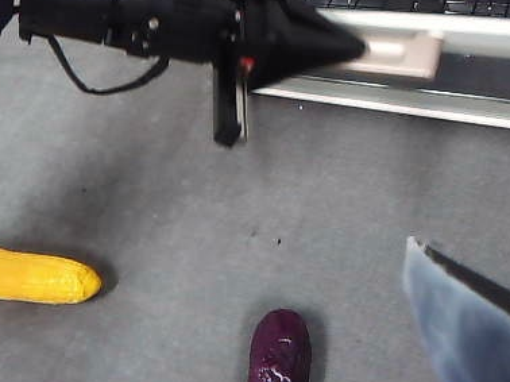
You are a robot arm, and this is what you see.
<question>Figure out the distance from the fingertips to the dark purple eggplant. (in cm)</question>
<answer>31.6 cm.</answer>
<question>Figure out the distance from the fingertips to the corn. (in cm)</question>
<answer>42.6 cm.</answer>
